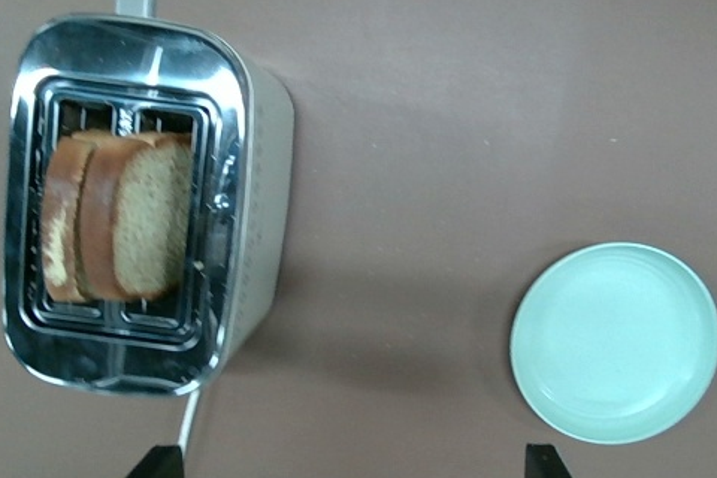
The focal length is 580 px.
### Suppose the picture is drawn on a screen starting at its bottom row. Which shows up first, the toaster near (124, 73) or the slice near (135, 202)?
The slice

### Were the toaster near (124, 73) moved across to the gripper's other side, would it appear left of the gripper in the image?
No

